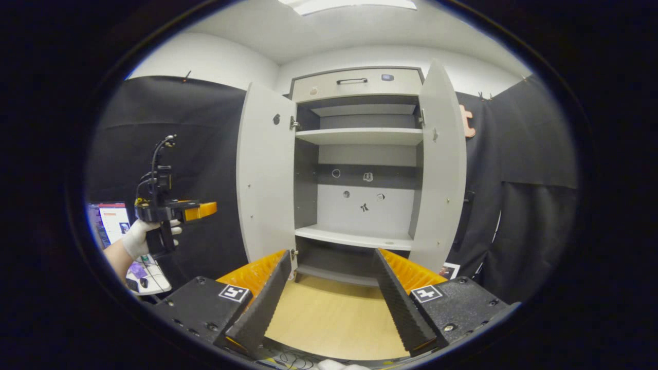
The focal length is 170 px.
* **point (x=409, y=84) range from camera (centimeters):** 44
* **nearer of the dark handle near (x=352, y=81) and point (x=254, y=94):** point (x=254, y=94)
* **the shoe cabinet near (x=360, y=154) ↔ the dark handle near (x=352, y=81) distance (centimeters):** 45
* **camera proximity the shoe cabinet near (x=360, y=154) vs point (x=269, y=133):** point (x=269, y=133)
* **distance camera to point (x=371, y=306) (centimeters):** 59
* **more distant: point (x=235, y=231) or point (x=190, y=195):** point (x=235, y=231)
